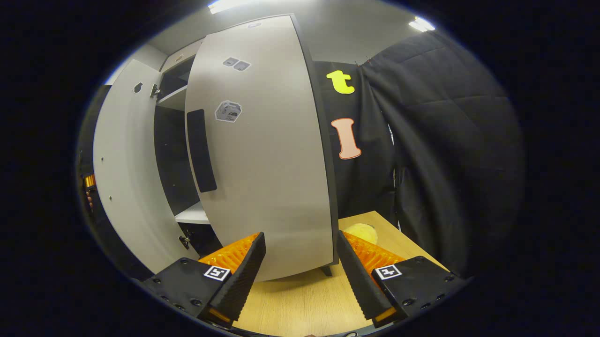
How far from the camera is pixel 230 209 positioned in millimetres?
248

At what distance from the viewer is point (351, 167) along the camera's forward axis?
0.978 m

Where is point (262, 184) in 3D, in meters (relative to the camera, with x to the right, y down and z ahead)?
(-0.069, 0.026, 0.263)

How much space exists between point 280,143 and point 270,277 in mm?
378

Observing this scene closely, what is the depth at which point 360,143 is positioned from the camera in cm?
97.2

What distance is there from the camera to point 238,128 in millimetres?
235

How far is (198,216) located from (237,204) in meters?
0.230

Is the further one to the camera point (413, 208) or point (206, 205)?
point (413, 208)

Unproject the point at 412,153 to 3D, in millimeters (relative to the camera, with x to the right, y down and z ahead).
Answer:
(674, -126, 703)

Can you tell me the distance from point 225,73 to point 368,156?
3.254ft

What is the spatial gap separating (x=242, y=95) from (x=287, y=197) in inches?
9.30

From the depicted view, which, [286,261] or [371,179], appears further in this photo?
[371,179]

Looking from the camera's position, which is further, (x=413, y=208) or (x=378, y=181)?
(x=378, y=181)

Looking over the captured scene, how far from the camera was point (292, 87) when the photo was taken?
249mm

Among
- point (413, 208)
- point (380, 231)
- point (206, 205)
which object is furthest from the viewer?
point (413, 208)

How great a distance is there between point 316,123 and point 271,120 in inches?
3.45

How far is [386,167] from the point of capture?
3.052 feet

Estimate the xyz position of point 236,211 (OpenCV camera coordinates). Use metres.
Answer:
(-0.120, 0.085, 0.252)

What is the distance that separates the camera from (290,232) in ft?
0.968

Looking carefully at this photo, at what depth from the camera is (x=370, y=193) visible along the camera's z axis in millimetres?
983

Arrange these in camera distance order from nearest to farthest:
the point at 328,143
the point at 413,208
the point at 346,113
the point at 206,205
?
the point at 206,205 < the point at 328,143 < the point at 413,208 < the point at 346,113

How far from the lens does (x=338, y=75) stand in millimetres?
914

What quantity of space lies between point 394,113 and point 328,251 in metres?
0.977
